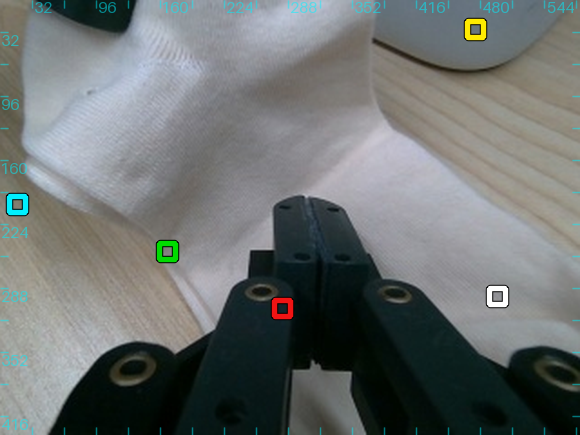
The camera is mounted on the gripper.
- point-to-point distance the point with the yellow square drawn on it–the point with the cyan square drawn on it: 16.8 centimeters
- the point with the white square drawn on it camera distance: 9.3 centimeters
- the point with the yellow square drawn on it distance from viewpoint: 13.4 centimeters
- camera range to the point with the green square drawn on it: 10.0 centimeters
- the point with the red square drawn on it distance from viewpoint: 6.4 centimeters
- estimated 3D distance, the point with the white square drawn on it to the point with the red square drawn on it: 5.8 centimeters
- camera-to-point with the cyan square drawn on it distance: 13.3 centimeters
